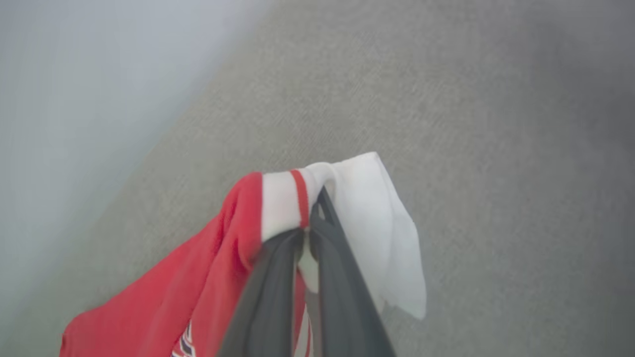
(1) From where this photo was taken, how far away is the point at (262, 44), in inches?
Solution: 12.7 inches
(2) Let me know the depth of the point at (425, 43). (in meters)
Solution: 0.272 meters
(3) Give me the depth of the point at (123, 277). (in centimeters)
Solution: 23.5 centimeters
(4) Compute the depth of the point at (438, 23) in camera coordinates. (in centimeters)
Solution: 28.1 centimeters
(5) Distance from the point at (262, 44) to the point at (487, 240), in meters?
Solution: 0.339 meters
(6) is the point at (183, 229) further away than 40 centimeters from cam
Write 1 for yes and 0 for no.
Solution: 0
